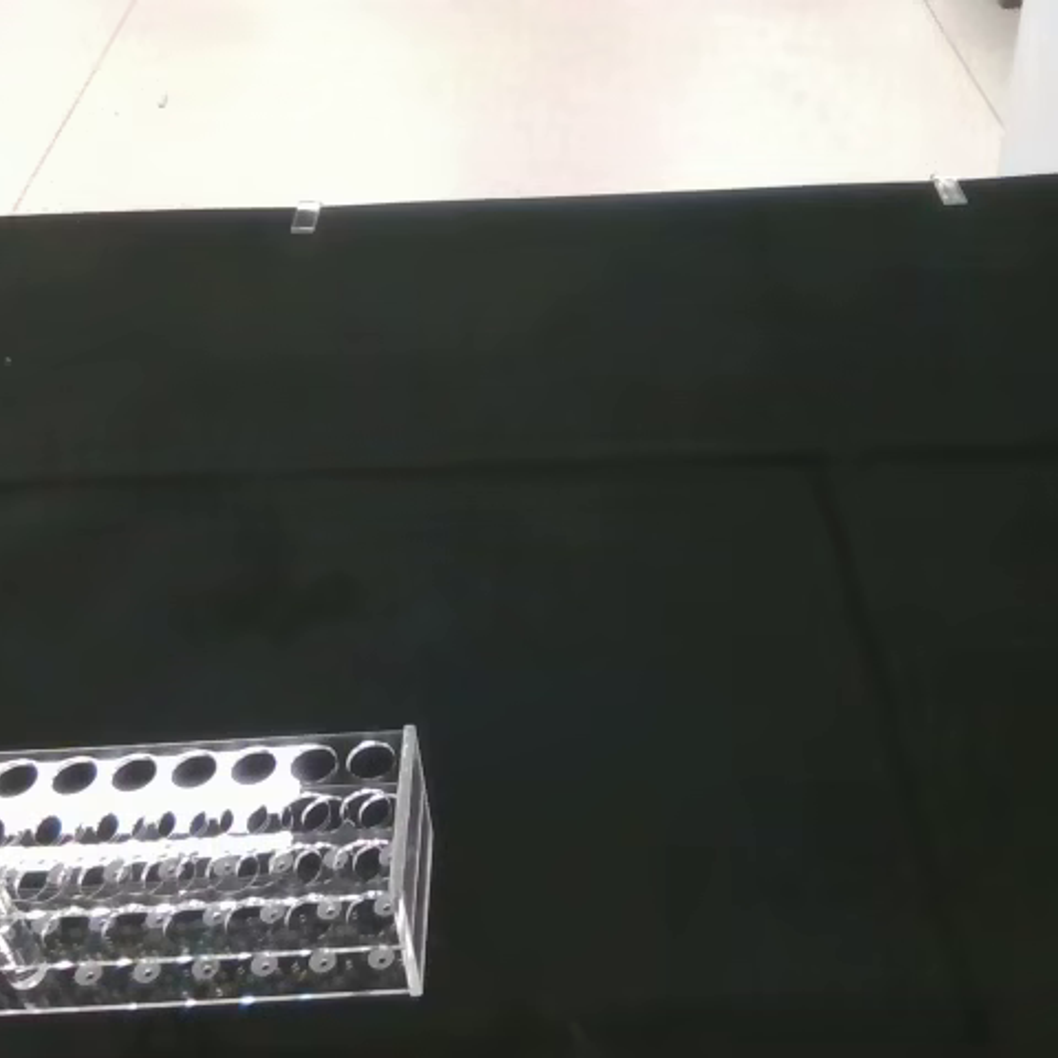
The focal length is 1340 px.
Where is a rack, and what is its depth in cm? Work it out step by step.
Position in the image: (173, 860)
Edge pixels: (156, 747), (159, 1009)
Apparent size = √((159 − 156)² + (1009 − 747)²) = 262 px
Physical size ≈ 10.4 cm
Distance from the camera = focal length × physical size ÷ apparent size = 1340 × 10.4 ÷ 262 = 53.2 cm
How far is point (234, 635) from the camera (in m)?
0.701
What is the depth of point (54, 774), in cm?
54.8
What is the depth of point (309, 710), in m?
0.662
